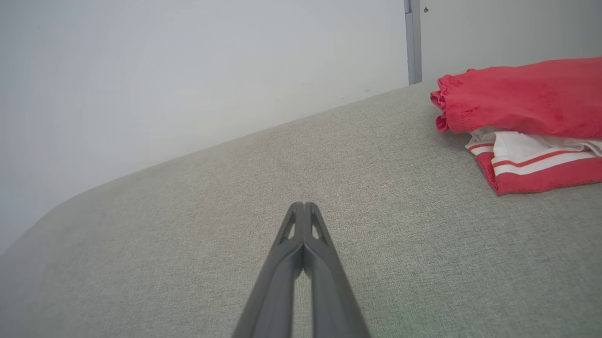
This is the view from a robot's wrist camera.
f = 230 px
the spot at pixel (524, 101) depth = 19.8 centimeters
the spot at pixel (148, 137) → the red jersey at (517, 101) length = 74.1 centimeters
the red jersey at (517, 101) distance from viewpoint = 20.1 centimeters
